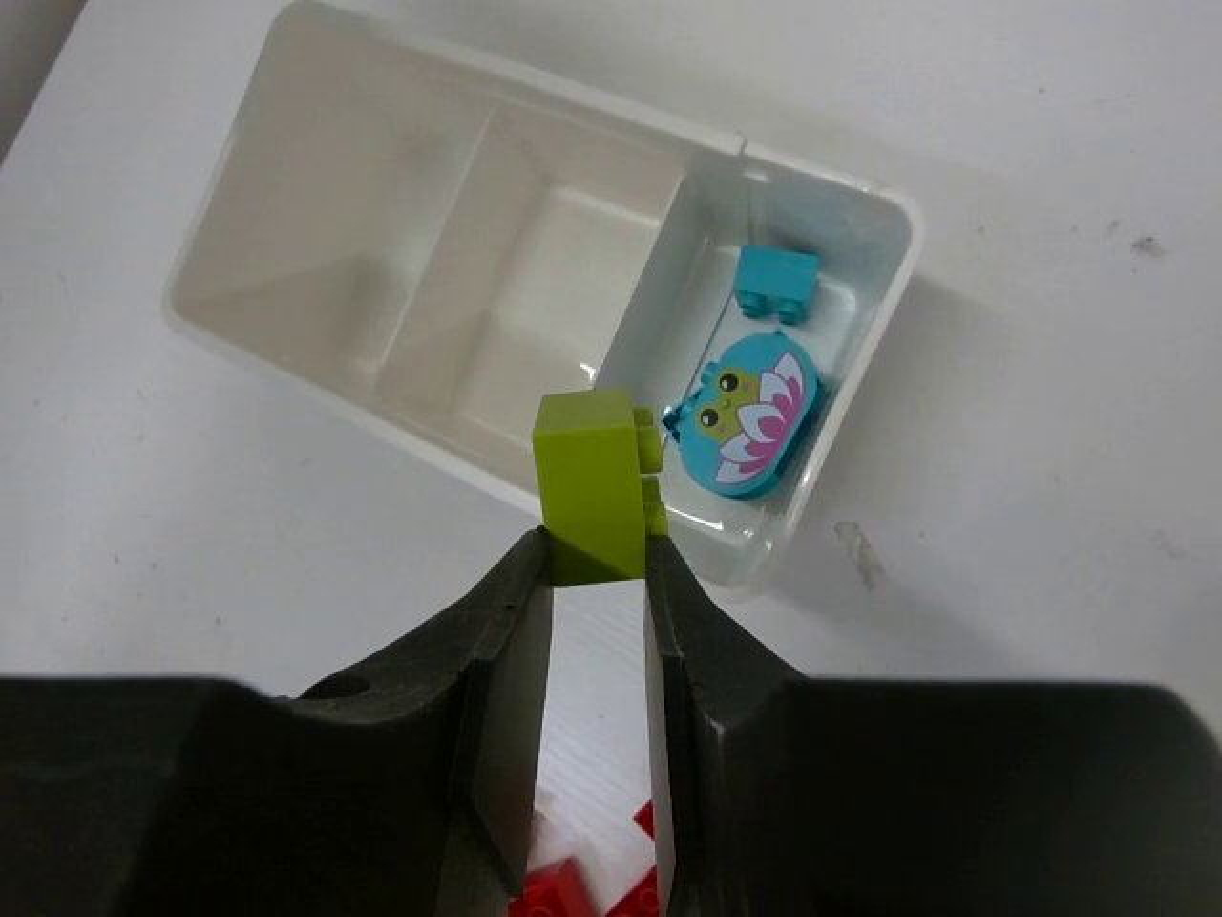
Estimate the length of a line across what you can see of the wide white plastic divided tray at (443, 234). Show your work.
Real size ≈ 15.7 cm
Edges: (456, 475), (613, 97)
Size in pixels = √((613 - 456)² + (475 - 97)²) = 409 px
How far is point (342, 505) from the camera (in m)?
0.379
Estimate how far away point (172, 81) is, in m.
0.424
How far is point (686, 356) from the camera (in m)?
0.336
